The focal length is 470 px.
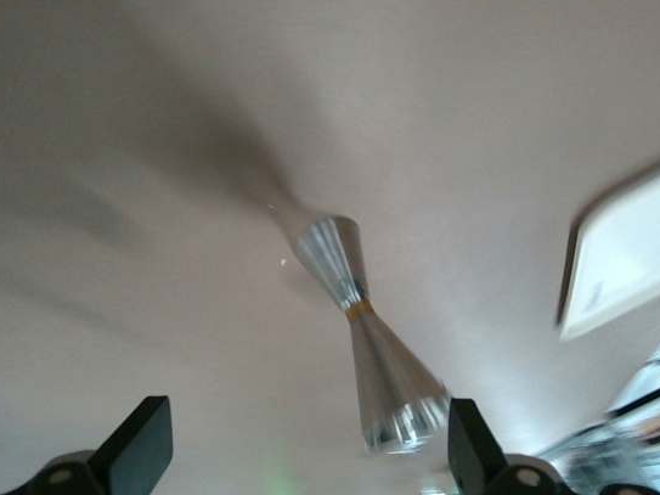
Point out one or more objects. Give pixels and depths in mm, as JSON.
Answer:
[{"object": "metal hourglass-shaped measure", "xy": [360, 322], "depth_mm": 231}, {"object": "cream tray", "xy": [646, 251], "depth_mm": 473}]

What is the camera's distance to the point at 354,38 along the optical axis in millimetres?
180

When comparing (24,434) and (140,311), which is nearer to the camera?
(140,311)

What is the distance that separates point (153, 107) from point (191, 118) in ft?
0.05

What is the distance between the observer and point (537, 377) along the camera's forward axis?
0.77 m

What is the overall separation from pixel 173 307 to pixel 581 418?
1.60 meters

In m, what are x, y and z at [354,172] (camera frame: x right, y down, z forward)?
(0.012, -0.038, 0.239)

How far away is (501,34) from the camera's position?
0.666 feet

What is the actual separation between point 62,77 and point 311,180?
113 mm

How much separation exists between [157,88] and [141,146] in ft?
0.09

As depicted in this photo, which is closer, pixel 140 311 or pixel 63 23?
pixel 63 23

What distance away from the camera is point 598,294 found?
0.53 meters

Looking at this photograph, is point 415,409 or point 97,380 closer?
point 415,409

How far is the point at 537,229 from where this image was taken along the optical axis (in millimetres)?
357

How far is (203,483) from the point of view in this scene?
557 mm

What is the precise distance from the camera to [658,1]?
0.721ft

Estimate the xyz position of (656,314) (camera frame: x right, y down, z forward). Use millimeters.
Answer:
(519, 106, 731)

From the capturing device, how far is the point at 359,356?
0.726 ft
